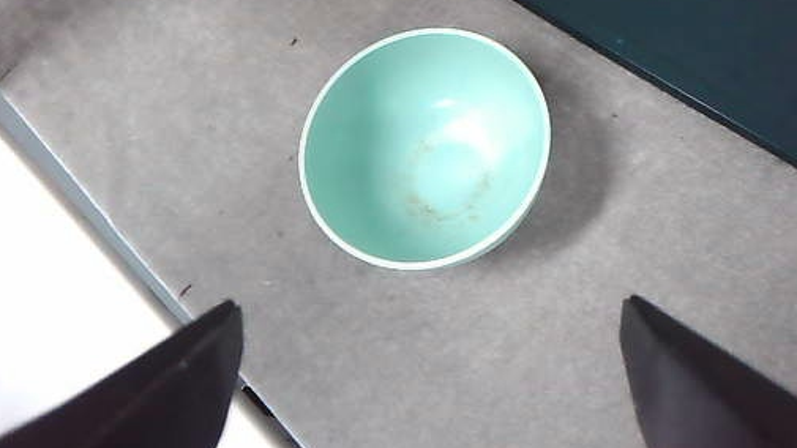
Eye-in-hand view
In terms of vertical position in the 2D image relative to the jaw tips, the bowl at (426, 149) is further up.
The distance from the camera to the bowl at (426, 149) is 0.383 m.
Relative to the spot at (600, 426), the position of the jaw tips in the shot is higher.
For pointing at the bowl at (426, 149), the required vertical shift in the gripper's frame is down.
